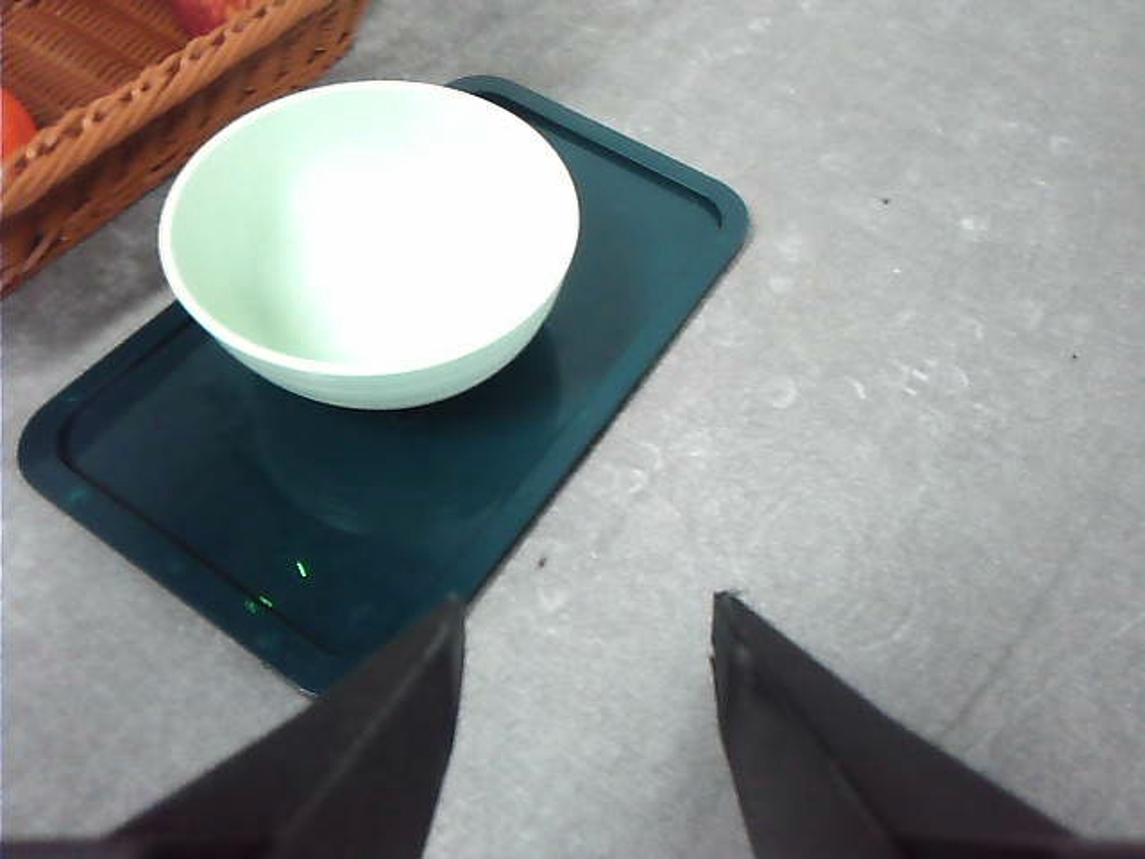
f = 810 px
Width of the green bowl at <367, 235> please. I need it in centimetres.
about 12.9 cm
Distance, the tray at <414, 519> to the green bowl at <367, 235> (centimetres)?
about 11.8 cm
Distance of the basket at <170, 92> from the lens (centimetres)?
about 29.5 cm
